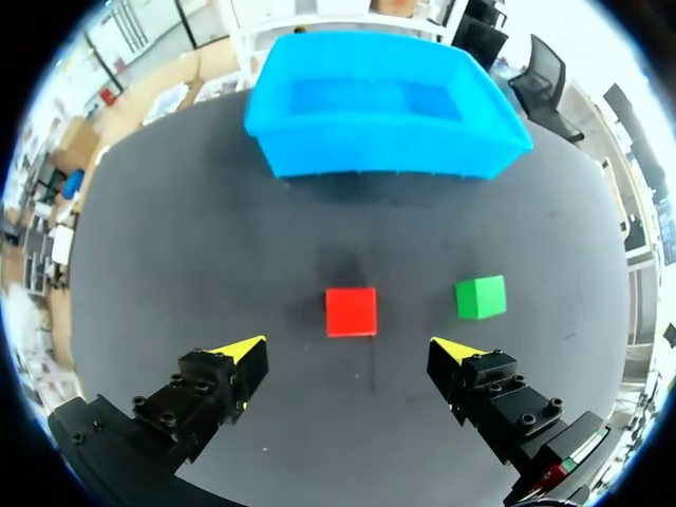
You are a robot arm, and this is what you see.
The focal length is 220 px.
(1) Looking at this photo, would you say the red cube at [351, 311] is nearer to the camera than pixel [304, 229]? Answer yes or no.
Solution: yes
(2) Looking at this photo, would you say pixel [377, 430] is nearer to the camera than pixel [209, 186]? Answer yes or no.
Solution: yes
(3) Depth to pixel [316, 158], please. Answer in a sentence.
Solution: The depth of pixel [316, 158] is 16.0 centimetres.
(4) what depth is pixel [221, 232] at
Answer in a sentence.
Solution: The camera sees pixel [221, 232] at a depth of 16.7 centimetres.
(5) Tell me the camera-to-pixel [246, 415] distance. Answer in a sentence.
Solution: Relative to the camera, pixel [246, 415] sits at a depth of 13.8 centimetres.
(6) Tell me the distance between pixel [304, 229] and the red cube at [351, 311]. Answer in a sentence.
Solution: The vector from pixel [304, 229] to the red cube at [351, 311] has a length of 7.5 centimetres.
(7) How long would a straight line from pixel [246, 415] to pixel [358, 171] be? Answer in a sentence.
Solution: The direct distance between pixel [246, 415] and pixel [358, 171] works out to 23.1 centimetres.
